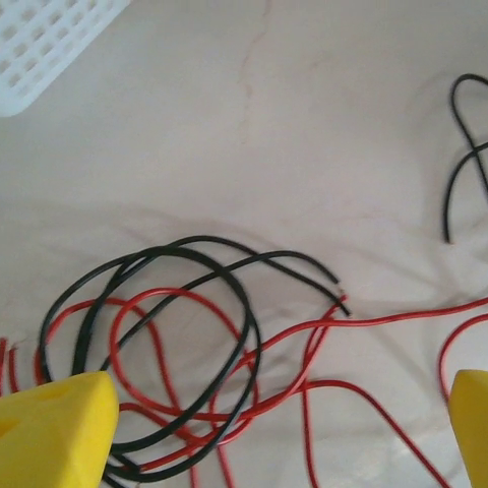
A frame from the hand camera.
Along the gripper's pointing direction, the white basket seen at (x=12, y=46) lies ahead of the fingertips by 11 cm.
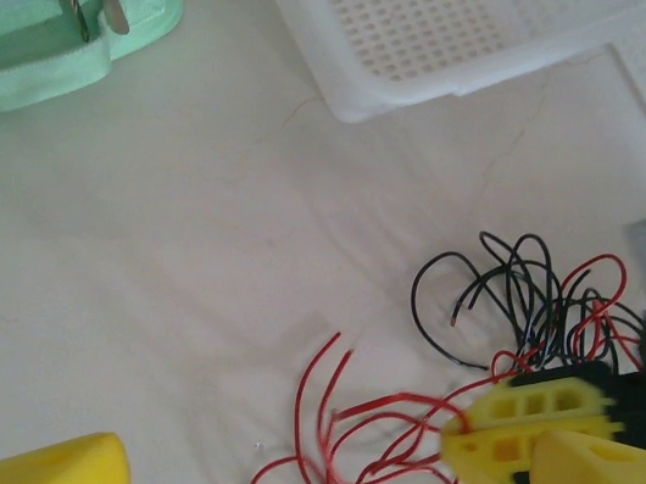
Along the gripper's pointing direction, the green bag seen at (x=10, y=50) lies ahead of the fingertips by 21 cm.
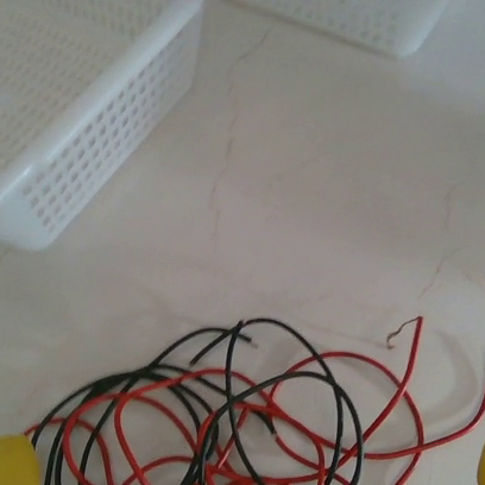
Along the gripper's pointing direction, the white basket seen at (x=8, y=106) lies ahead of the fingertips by 34 cm.
